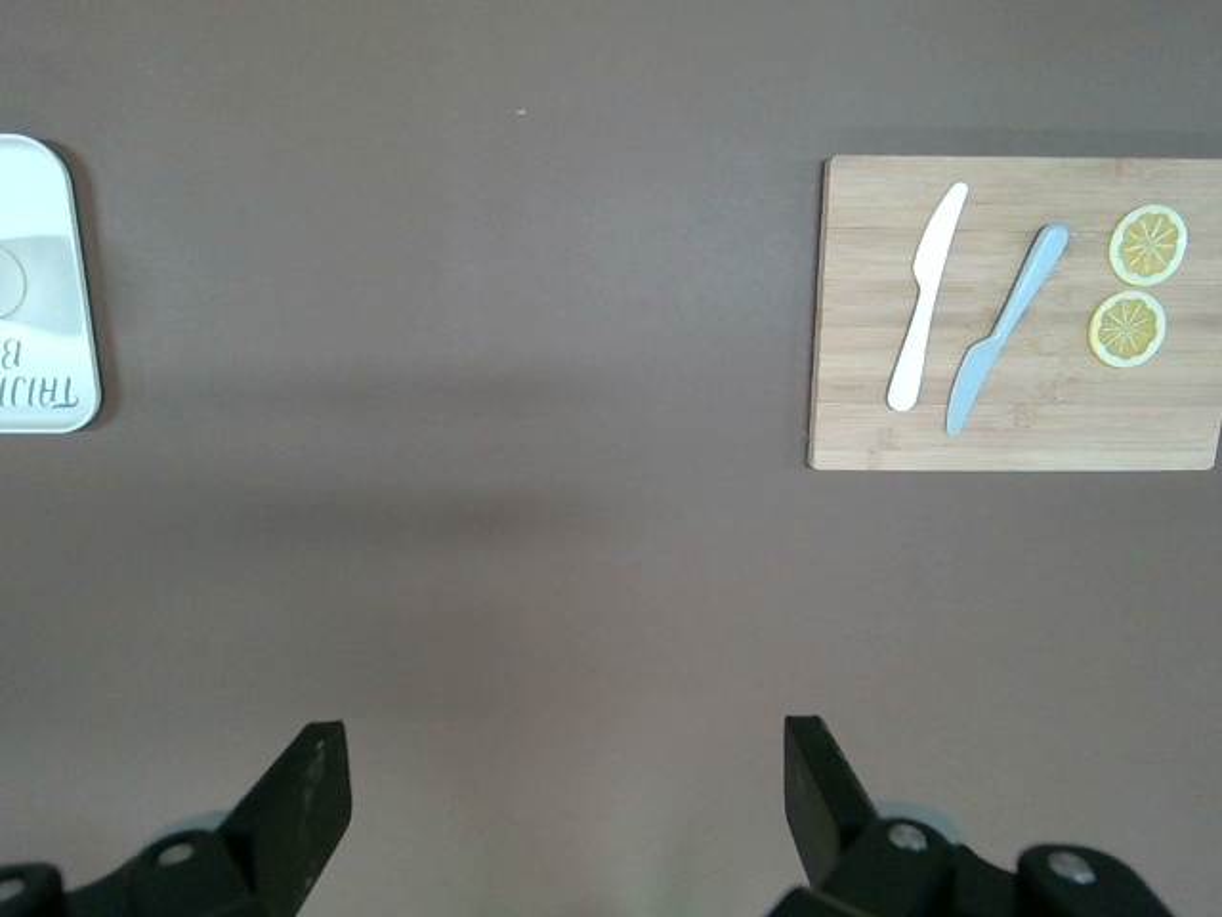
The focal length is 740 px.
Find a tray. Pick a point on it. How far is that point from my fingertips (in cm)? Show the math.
Where the fingertips would meet: pixel (566, 730), depth: about 16.4 cm
Tray: pixel (37, 289), depth: about 56.3 cm
Forward = object depth - fingertip depth = 56.3 - 16.4 = 39.9 cm
Right of the fingertips: about -43.4 cm
Down from the fingertips: about -19.2 cm
Distance = sqrt(forward^2 + right^2 + down^2) = sqrt(39.9^2 + (-43.4)^2 + (-19.2)^2) = 62.0 cm
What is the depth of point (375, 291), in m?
0.569
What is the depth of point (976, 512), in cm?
61.1
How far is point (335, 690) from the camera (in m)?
0.637
